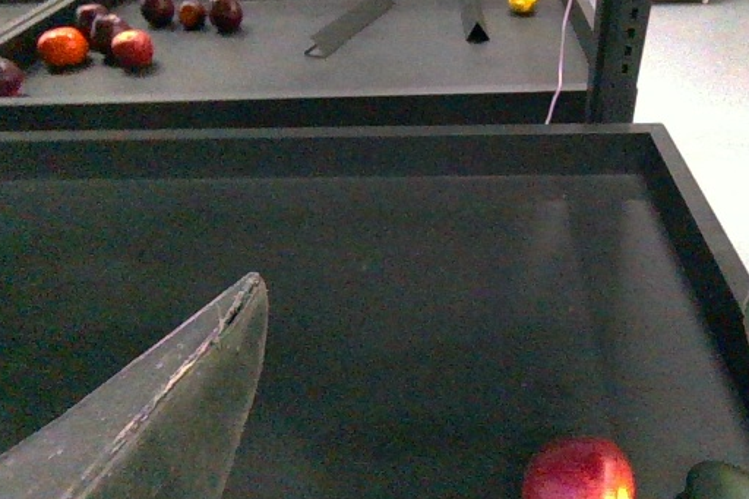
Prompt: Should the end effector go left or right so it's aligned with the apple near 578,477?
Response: From what I can see, right.

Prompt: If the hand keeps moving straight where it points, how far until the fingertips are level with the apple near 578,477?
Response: It's 16.7 centimetres.

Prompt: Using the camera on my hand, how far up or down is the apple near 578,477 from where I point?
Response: Approximately 32.2 centimetres down.

